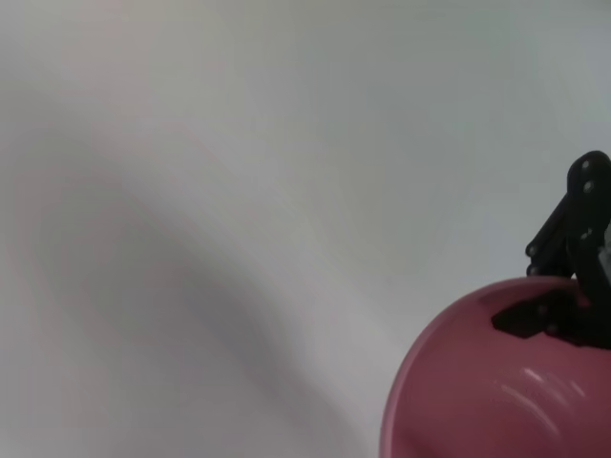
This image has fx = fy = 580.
Is the distance from the camera to the spot at pixel (14, 377) greater than the distance to the spot at pixel (517, 83)?
A) No
B) Yes
A
Find the depth of the spot at pixel (224, 222).
A) 15.6 cm
B) 33.5 cm
C) 72.2 cm
B
I need to know which is nearer the camera, the spot at pixel (515, 162) or the spot at pixel (241, 422).
A) the spot at pixel (241, 422)
B) the spot at pixel (515, 162)
A
Straight-line distance, the spot at pixel (517, 83) to the spot at pixel (224, 222)?
A) 106.0 cm
B) 48.4 cm
C) 22.1 cm
C
How far from the camera would you say the spot at pixel (293, 360) is?
A) 4.0 cm
B) 33.8 cm
C) 16.5 cm
D) 8.1 cm
B
does the camera sit more than 50 cm from the spot at pixel (162, 329)
A) No
B) Yes
A
Please compute the straight-line distance between the spot at pixel (293, 360) and the spot at pixel (14, 377).
A) 21.6 cm
B) 6.6 cm
C) 14.5 cm
D) 9.8 cm
C
